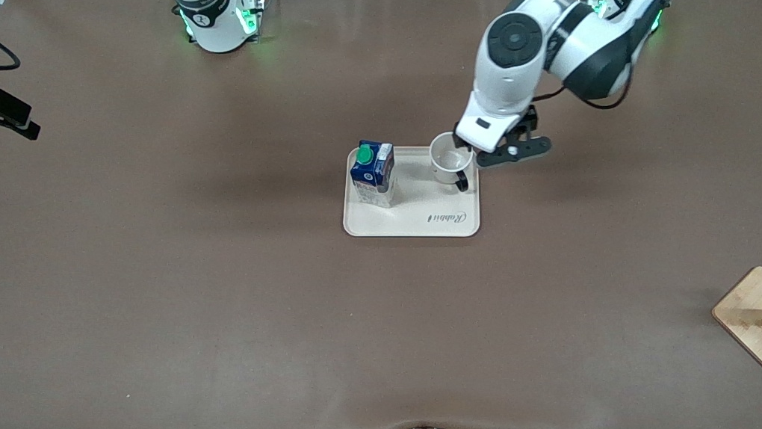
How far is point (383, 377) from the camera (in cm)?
99.7
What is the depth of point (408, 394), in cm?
98.3
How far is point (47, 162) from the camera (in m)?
1.18
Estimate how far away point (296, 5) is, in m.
1.33
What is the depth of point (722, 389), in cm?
97.8
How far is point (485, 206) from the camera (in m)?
1.11
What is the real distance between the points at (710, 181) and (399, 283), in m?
0.75
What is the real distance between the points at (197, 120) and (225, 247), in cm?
34.0
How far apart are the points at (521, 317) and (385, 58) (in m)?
0.71
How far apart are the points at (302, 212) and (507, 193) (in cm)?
47.3
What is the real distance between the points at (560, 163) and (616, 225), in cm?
18.8
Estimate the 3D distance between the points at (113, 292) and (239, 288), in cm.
27.6
